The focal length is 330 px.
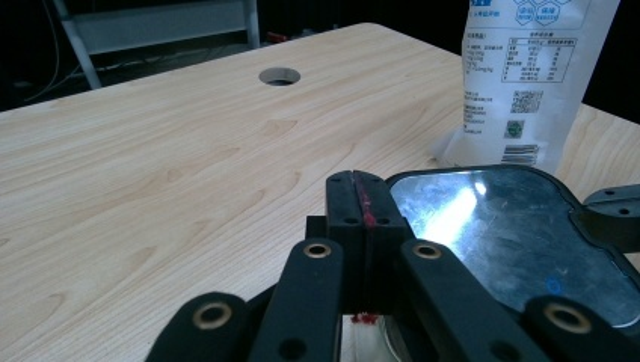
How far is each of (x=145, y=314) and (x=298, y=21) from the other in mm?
1731

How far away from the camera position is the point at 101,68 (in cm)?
140.0

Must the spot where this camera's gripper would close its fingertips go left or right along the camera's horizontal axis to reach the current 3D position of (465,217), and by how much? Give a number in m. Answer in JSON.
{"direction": "right", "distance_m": 0.036}

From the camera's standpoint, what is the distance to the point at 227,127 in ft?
1.011

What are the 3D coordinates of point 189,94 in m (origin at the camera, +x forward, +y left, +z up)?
(0.348, 0.140, 0.093)

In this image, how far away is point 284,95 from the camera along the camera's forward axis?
357mm

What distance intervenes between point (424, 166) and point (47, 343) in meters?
0.272

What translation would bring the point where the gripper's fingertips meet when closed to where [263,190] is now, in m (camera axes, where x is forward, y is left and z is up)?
(0.136, 0.053, 0.000)

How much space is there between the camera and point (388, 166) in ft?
0.913

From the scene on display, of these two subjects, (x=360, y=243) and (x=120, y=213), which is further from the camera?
(x=120, y=213)

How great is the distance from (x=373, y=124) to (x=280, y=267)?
183mm

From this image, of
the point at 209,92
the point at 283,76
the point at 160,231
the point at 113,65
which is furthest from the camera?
the point at 113,65

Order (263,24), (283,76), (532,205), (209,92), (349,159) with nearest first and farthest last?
1. (532,205)
2. (349,159)
3. (209,92)
4. (283,76)
5. (263,24)

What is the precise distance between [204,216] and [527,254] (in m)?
0.195

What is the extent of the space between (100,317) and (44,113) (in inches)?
9.35

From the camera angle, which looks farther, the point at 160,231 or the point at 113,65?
the point at 113,65

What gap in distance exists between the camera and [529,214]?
10.0cm

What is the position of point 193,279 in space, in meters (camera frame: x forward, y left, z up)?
(0.193, 0.075, -0.058)

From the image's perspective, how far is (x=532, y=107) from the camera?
21.9 cm

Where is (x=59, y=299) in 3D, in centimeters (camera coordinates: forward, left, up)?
(18.0, 14.4, -6.5)

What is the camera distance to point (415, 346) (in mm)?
64

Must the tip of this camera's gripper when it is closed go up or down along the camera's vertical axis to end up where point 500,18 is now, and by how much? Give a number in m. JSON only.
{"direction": "up", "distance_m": 0.107}

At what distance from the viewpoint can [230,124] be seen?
0.311 metres

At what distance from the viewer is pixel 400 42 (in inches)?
19.44

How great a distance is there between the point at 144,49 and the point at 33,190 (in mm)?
1466

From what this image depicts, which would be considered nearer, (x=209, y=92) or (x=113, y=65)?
(x=209, y=92)

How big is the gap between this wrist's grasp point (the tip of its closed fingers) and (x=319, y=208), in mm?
128
